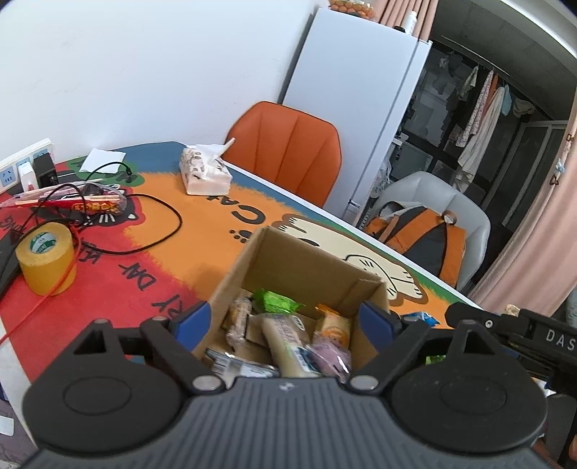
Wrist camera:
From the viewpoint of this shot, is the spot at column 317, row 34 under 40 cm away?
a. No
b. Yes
a
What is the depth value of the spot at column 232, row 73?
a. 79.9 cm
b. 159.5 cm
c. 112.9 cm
a
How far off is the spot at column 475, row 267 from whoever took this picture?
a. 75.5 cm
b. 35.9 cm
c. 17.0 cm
a
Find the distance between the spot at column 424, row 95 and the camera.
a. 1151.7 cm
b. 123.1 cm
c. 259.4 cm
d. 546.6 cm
c
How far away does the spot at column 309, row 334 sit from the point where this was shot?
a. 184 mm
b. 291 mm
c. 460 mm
b
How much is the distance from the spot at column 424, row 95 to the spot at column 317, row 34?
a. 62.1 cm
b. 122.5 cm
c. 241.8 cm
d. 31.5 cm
c
